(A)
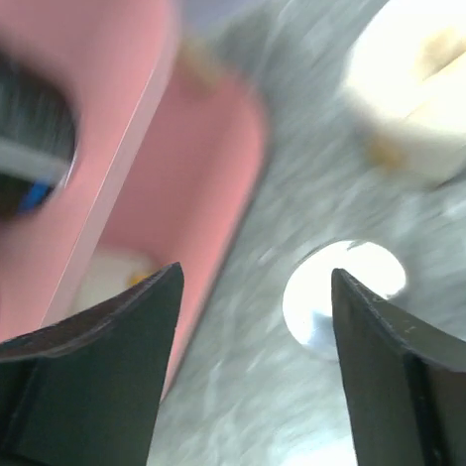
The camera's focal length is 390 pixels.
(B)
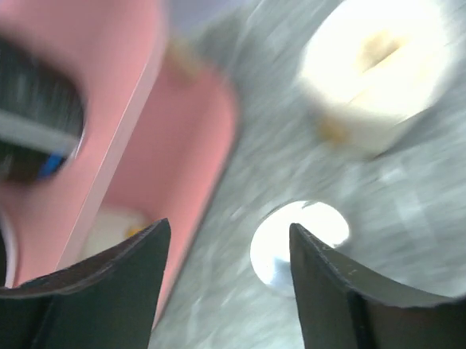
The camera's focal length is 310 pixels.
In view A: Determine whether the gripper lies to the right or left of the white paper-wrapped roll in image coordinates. left
